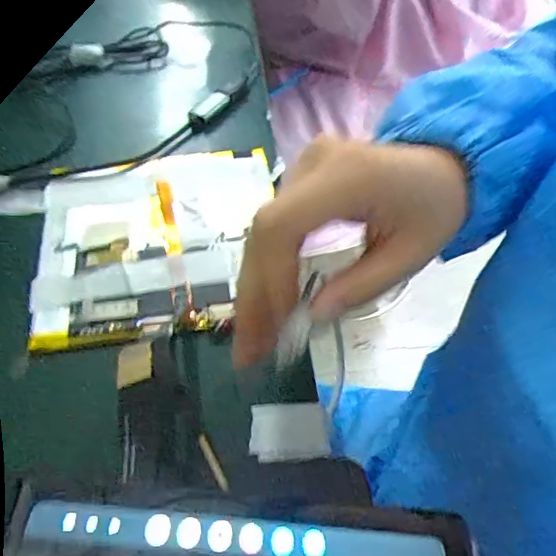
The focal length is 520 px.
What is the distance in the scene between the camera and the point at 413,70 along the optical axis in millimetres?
536

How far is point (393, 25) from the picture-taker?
19.72 inches

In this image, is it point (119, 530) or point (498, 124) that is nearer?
point (119, 530)

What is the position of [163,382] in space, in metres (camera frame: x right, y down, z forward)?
(-0.051, 0.047, 0.230)

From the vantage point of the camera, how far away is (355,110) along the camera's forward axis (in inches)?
26.71

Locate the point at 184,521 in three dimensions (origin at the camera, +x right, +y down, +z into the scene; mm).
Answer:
(-30, 80, 169)

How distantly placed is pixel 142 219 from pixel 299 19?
421 mm

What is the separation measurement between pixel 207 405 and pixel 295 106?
0.53 meters

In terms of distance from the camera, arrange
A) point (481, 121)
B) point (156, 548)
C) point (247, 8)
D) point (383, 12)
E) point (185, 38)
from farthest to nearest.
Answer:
point (247, 8)
point (383, 12)
point (185, 38)
point (481, 121)
point (156, 548)

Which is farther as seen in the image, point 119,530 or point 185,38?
point 185,38

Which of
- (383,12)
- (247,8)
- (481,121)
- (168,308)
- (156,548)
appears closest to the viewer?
(156,548)

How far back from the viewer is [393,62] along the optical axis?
0.52 m

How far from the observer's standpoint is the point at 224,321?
0.24 metres

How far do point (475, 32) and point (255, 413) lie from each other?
440mm

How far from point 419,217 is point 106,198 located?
18.5 centimetres

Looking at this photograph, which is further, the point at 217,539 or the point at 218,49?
the point at 218,49

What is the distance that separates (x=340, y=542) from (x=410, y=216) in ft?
0.37

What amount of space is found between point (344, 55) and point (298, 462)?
506mm

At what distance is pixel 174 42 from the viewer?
1.342 ft

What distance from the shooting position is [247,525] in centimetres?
17.0

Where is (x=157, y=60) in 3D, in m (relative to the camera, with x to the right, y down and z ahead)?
(-0.092, -0.166, 0.391)

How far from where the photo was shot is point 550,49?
265mm

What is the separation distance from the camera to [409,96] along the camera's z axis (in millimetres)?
261
